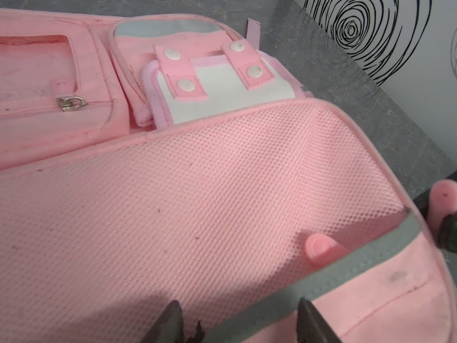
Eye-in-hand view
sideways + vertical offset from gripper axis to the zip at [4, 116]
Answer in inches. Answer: left 5 in, then up 2 in
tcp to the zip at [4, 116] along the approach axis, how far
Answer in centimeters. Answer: 7 cm
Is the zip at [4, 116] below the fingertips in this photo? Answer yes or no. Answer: no
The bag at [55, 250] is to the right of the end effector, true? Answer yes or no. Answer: no
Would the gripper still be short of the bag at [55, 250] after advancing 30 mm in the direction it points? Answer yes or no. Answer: no
